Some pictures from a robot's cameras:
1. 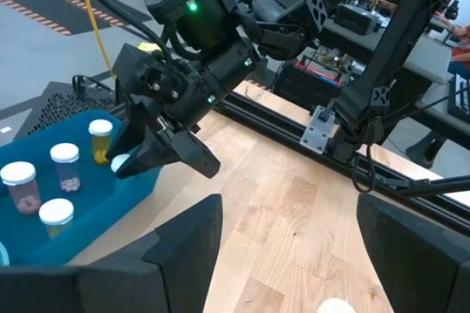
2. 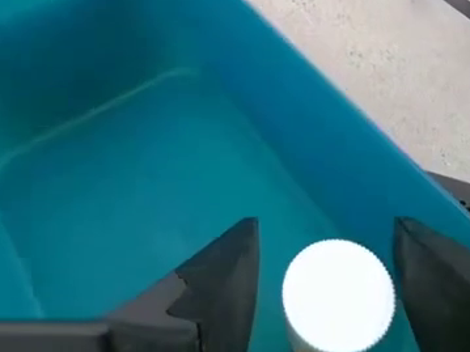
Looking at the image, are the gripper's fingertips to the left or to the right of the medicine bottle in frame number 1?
right

